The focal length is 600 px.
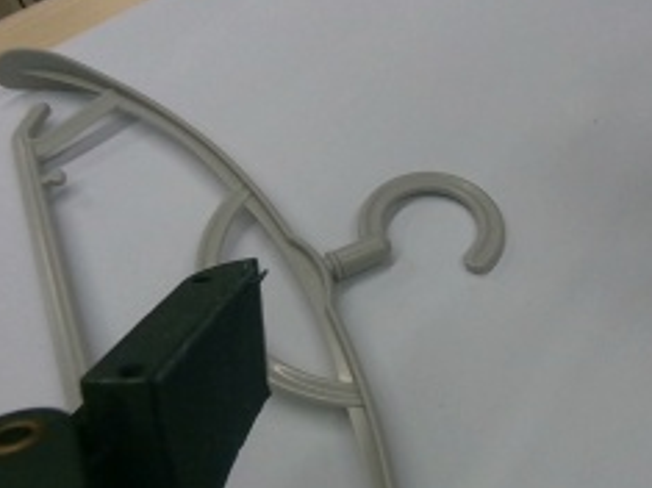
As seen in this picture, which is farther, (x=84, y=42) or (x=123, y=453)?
(x=84, y=42)

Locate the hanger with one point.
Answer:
(309, 275)

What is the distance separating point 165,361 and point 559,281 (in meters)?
0.210

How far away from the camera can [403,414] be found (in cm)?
22.1

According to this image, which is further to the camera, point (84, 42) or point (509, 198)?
point (84, 42)

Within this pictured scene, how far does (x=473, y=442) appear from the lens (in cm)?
21.1

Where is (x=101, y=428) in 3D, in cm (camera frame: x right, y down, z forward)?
(-2.5, 2.1, 7.2)

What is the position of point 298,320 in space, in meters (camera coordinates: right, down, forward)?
(-0.010, 0.031, 0.253)

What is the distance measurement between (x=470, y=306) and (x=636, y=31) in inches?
9.04

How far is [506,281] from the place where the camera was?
0.251 meters

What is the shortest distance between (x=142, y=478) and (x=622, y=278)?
226mm

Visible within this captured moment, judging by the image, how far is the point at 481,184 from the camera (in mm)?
287

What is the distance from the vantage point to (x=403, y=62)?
0.353 m

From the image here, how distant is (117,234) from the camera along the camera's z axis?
294mm

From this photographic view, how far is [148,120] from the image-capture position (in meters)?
0.331

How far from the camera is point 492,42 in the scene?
35.6 cm

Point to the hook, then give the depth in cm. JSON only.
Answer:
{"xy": [428, 184], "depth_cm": 28.4}

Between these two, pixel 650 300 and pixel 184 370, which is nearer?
pixel 184 370

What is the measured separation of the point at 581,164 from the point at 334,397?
17.0 centimetres
